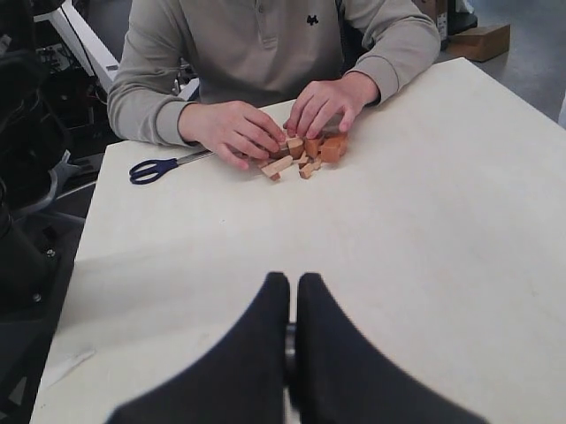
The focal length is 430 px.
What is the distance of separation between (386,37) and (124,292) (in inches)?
23.93

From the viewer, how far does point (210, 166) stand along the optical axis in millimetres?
696

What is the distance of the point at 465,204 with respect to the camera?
1.749ft

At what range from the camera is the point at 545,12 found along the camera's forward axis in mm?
2666

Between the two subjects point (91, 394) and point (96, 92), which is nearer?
point (91, 394)

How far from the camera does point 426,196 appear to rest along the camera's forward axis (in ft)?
1.823

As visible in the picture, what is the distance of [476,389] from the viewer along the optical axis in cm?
36.8

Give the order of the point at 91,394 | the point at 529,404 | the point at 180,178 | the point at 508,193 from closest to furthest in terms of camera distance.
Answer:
the point at 529,404 < the point at 91,394 < the point at 508,193 < the point at 180,178

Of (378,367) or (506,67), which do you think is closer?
(378,367)

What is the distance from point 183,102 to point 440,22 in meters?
1.981

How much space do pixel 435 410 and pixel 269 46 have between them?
82.9 cm

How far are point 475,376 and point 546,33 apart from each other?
268.6 centimetres

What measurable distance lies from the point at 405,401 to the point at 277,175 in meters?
0.575

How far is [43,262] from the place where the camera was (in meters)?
0.517

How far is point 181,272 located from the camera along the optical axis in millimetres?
530

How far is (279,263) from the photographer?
51.3cm

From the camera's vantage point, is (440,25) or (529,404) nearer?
(529,404)

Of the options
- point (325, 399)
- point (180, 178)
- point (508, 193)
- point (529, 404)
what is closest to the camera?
point (325, 399)

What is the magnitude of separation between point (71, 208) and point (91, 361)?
1688 millimetres

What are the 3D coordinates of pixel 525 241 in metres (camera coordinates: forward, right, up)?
(0.475, 0.263, -0.050)

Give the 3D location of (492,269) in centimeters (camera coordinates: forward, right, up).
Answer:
(45.5, 21.7, -7.8)

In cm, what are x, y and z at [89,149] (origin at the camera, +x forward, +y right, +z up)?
(236.7, -104.0, 24.4)

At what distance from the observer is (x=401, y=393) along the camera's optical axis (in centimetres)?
6.3
